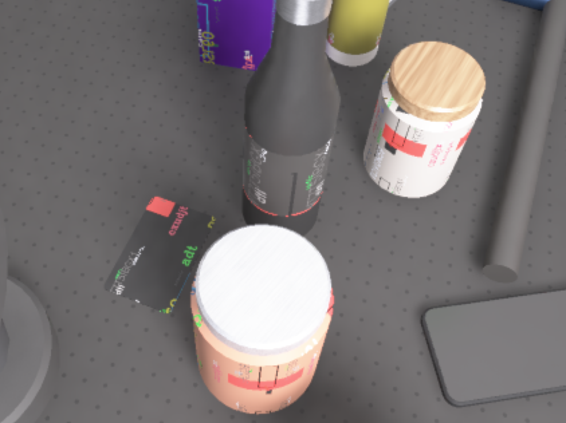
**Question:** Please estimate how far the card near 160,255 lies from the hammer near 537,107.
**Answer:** 33.2 centimetres.

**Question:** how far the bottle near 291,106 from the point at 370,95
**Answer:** 22.7 centimetres.

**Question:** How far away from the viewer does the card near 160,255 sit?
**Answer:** 53.4 centimetres.

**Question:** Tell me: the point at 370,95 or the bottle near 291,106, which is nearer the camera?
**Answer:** The bottle near 291,106.

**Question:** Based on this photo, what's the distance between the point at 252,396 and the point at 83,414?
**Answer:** 11.8 centimetres.

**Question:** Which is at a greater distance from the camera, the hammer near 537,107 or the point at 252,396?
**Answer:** The hammer near 537,107.

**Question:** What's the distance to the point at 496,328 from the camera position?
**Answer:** 51.4 centimetres.

